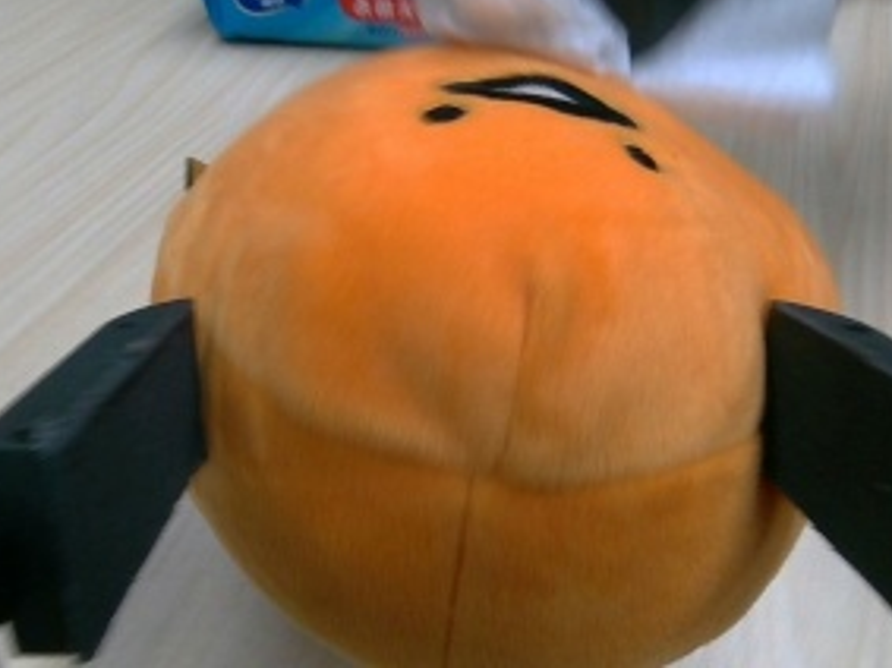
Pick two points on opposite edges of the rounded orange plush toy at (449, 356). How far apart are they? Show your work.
Physical size ≈ 7.1 cm
Endpoints: (200, 356), (764, 356)
Size in pixels = 764 − 200 = 564 px
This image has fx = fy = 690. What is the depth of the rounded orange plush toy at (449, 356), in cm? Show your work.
Depth = focal length × physical size ÷ size in pixels = 690 × 7.1 ÷ 564 = 8.7 cm
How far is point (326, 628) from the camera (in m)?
0.084
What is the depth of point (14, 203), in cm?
24.5
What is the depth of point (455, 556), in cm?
7.6
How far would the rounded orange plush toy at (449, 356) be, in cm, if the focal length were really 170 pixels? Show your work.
Depth = focal length × physical size ÷ size in pixels = 170 × 7.1 ÷ 564 = 2.1 cm
